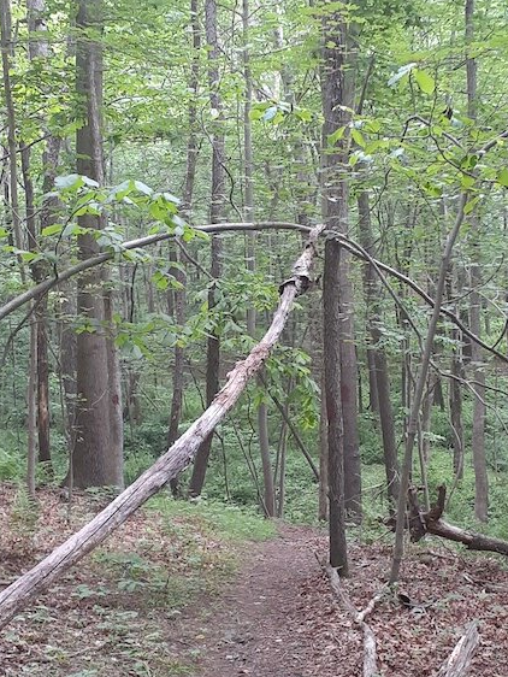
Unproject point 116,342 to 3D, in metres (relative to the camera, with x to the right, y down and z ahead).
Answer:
(-1.25, 0.04, 6.65)

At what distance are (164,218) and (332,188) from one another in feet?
14.3

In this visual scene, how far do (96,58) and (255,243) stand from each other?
6.69 metres

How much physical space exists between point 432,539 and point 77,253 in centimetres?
649

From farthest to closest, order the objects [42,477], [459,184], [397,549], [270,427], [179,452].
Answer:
[270,427], [42,477], [397,549], [459,184], [179,452]

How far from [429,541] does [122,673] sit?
5.83 meters

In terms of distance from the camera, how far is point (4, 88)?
29.7 ft

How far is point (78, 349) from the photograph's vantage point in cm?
1196

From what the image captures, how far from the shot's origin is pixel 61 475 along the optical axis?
1502cm

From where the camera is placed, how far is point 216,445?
22276mm

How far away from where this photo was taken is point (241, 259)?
1367 centimetres

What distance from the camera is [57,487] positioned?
41.5 ft

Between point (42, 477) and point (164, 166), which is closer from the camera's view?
point (42, 477)

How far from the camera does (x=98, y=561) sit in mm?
8289

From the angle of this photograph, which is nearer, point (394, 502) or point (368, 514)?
point (394, 502)

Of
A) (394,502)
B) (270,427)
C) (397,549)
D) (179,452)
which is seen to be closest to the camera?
(179,452)

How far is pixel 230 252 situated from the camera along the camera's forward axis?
19025mm

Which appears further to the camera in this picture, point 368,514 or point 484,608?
point 368,514

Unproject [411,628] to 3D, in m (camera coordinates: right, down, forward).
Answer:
(1.38, 2.54, 6.43)

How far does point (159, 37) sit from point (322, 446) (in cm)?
829

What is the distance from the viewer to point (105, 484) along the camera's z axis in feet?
40.0

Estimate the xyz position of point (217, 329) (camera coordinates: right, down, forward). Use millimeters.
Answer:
(-390, -99, 7756)

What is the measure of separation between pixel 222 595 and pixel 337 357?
2.92 meters
